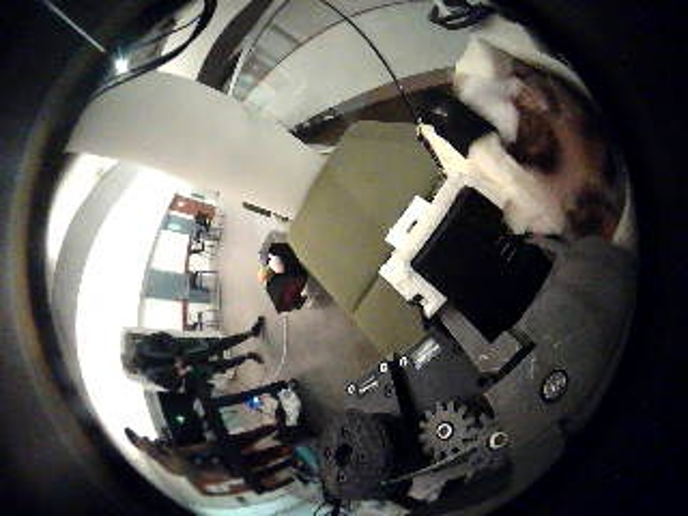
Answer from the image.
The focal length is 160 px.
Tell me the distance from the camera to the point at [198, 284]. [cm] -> 379.6 cm
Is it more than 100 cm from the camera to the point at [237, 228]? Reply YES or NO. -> YES
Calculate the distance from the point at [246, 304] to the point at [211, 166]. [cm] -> 218.4 cm
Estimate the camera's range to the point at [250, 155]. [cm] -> 69.4 cm
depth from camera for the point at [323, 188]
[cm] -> 76.0 cm
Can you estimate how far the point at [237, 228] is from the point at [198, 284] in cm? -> 246.7 cm
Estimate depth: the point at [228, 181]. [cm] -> 70.9 cm
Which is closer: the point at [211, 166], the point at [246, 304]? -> the point at [211, 166]
